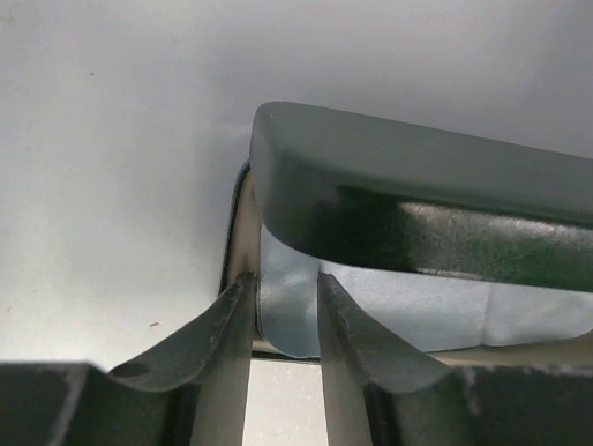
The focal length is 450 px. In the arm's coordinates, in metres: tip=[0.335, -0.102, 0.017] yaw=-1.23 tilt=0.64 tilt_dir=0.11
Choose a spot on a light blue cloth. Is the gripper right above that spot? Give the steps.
Light blue cloth: pixel (435, 310)
Where the gripper would land: (282, 271)
Gap right in the image ≈ 0.057 m
Gap up in the image ≈ -0.020 m
Image right, in the arm's axes = (cos(yaw), sin(yaw)) = (cos(-1.23), sin(-1.23)) = (0.334, -0.942)
Image up, in the arm's axes = (-sin(yaw), cos(yaw)) = (0.942, 0.334)
Move = gap right × image right + gap up × image up = 0.057 × (0.334, -0.942) + (-0.020) × (0.942, 0.334) = (0.000, -0.060) m
New position = tip + move = (0.335, -0.102) + (0.000, -0.060) = (0.335, -0.162) m
Distance to move = √(0.000² + (-0.060)²) = 0.060 m
Lined up (within 0.02 m)? 0.060 ≥ 0.02, so no
